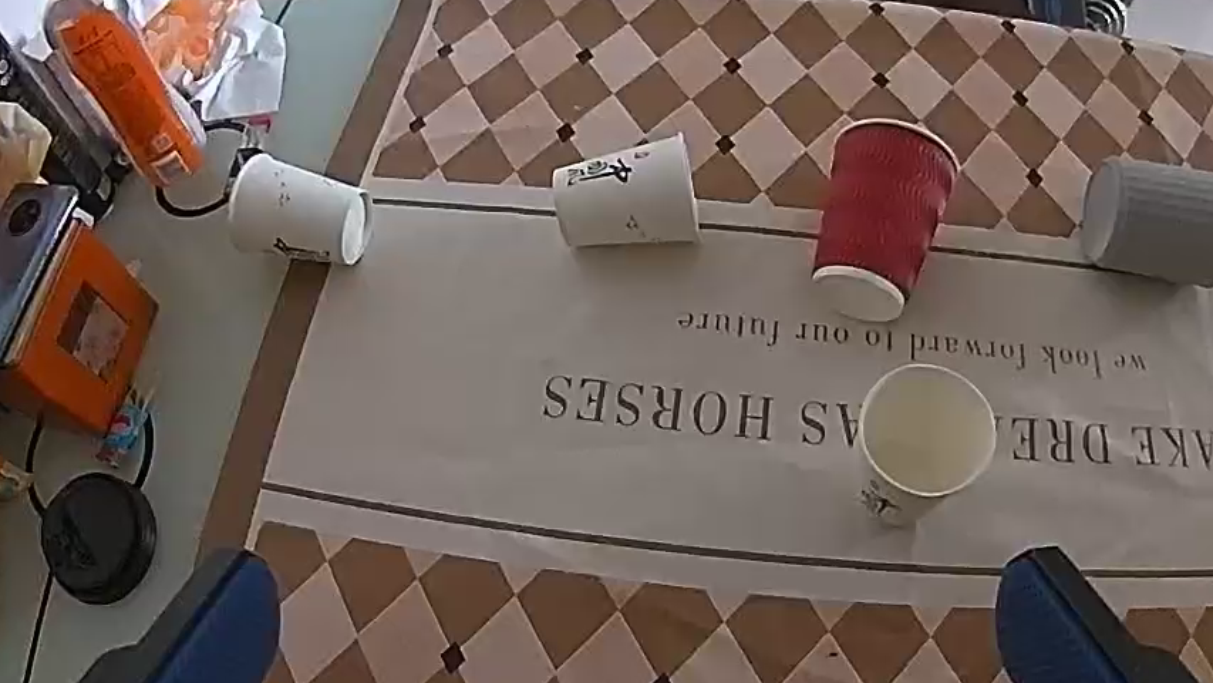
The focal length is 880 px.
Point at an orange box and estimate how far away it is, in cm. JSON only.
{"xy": [78, 329], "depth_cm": 51.4}
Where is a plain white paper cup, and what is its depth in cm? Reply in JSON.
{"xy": [295, 228], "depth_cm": 57.7}
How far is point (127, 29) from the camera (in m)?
0.539
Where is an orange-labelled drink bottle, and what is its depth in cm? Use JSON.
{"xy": [121, 81], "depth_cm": 56.2}
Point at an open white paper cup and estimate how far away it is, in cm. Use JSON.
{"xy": [926, 436], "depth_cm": 46.5}
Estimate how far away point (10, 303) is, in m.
0.461
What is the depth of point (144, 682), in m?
0.078
